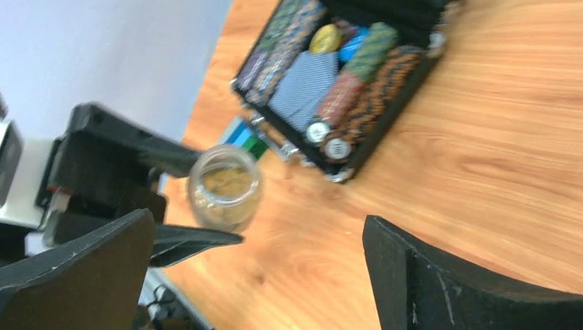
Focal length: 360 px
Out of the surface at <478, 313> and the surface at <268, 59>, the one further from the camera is the surface at <268, 59>.
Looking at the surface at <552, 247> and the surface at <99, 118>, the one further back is the surface at <552, 247>.
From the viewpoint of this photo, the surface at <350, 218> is 46.6 centimeters away.
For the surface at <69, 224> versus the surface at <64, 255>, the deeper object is the surface at <69, 224>.
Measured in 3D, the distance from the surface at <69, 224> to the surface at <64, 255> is 14.1 centimeters.
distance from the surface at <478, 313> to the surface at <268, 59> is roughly 54.9 centimeters
